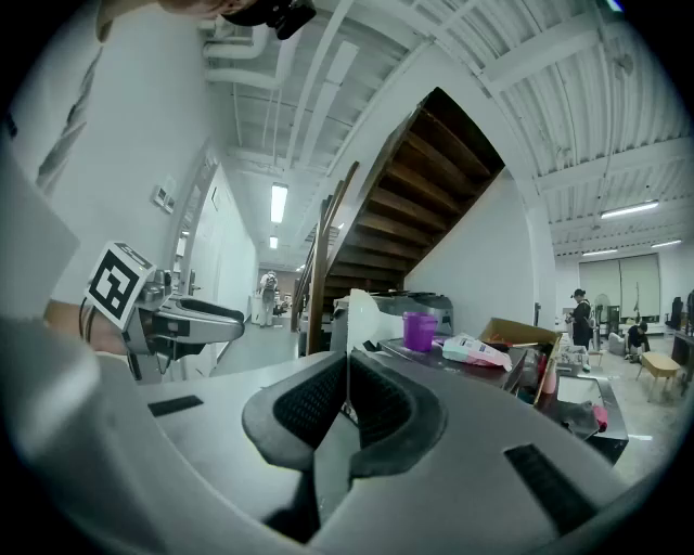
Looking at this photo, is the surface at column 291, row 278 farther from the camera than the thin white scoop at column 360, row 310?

yes

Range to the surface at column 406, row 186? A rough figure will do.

1.4 meters

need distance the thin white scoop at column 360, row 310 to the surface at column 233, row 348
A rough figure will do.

3.2 meters

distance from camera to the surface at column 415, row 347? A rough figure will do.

0.7 meters

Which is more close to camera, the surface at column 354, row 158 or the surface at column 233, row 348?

the surface at column 354, row 158

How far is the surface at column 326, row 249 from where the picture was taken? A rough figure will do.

2.2 meters

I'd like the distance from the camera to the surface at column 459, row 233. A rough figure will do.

1.8 meters

